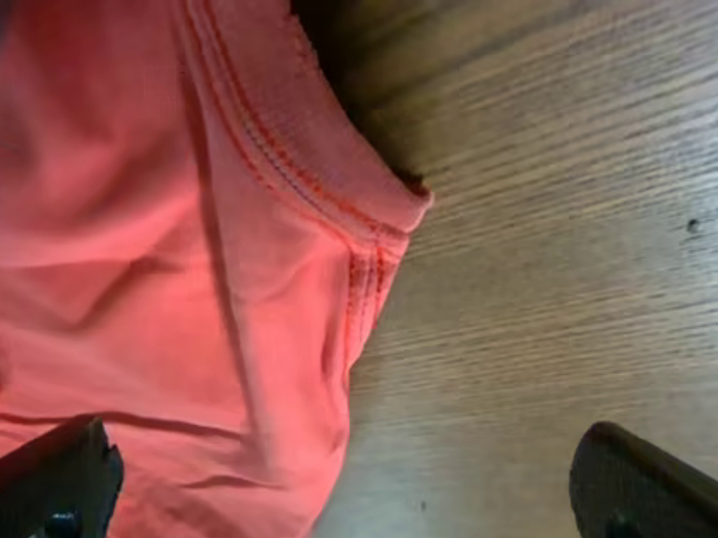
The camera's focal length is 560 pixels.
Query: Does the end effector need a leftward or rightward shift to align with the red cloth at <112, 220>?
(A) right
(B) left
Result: (B)
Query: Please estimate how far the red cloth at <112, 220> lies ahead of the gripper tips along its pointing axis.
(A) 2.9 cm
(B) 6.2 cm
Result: (B)
